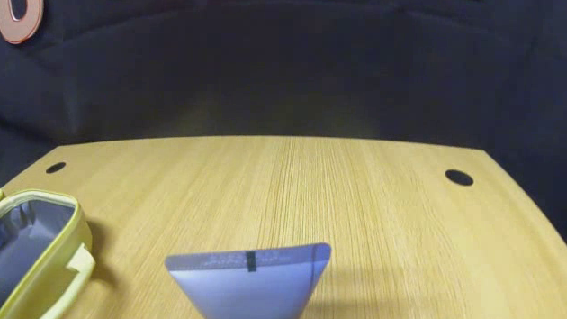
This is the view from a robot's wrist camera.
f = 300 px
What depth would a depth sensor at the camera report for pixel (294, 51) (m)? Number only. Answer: 0.520
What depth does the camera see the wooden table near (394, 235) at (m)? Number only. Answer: 0.335
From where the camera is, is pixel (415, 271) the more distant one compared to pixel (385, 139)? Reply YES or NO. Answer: NO
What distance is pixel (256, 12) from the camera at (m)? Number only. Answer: 0.471
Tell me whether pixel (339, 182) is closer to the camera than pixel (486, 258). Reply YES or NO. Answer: NO
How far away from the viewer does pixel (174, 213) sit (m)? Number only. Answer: 0.372
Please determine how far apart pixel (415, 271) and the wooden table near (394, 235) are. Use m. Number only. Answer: 0.064
